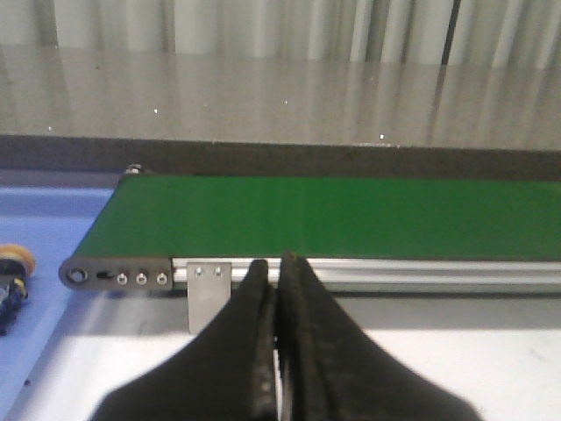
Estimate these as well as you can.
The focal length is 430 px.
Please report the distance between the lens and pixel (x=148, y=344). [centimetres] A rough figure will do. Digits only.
34
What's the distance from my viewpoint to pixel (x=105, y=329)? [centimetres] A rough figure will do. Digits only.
35
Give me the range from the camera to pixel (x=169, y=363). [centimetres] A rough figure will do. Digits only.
7
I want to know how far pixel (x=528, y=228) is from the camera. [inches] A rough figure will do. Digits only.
15
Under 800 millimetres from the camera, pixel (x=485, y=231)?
yes
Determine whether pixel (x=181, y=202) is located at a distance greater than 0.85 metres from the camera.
no
